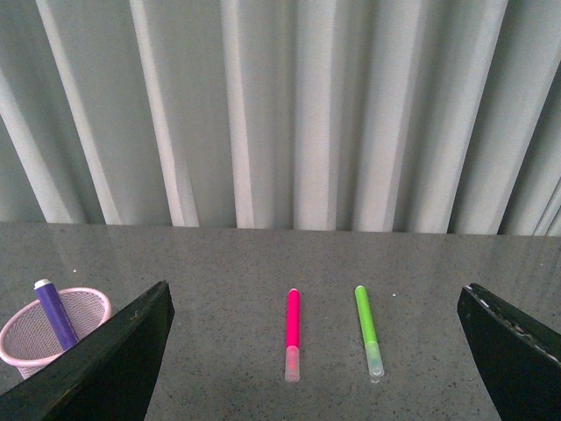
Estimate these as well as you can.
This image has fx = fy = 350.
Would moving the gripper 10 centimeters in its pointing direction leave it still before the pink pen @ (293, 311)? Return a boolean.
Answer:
True
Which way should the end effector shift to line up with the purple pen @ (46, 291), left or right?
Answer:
left
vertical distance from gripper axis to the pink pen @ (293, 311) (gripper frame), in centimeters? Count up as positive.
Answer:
-26.0
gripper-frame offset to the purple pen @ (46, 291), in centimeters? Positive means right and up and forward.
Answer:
-23.9, -16.5, 17.9
